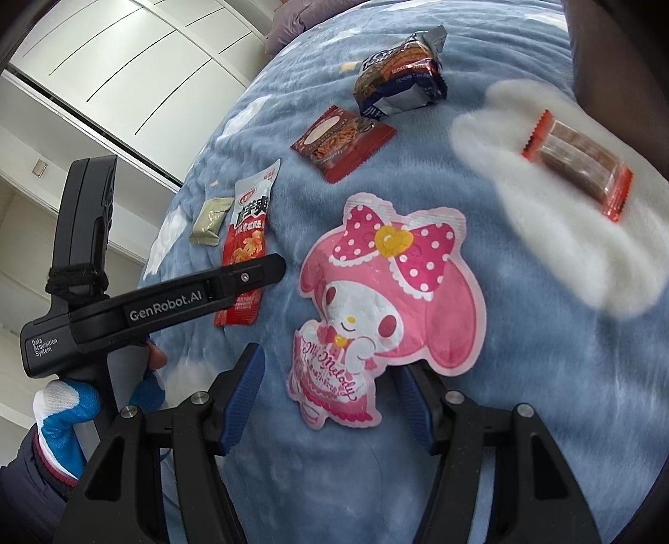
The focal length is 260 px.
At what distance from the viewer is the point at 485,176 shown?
9.6cm

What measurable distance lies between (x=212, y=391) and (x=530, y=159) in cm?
16.9

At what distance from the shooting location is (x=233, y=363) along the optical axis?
163 mm

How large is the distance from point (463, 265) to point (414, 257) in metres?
0.022

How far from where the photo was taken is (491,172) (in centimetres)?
9.6

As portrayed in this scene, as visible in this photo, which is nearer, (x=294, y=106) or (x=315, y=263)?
(x=315, y=263)

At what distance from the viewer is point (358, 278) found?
0.385 feet

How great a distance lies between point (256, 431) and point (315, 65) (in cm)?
45.9

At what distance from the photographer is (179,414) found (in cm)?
6.3

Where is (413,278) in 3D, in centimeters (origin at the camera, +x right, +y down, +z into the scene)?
(3.6, -0.1, 10.3)

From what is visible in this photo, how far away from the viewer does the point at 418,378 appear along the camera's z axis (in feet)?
0.275

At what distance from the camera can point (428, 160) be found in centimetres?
11.9

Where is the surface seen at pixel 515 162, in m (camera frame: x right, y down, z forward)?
(0.090, -0.056, 0.089)

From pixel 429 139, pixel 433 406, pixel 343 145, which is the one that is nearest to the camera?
pixel 433 406

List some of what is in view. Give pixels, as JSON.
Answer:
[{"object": "orange-ended clear-wrapped bar", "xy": [577, 163]}]

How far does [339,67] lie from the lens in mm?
224

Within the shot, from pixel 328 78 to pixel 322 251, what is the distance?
0.781 ft

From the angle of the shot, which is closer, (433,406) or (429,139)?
(433,406)
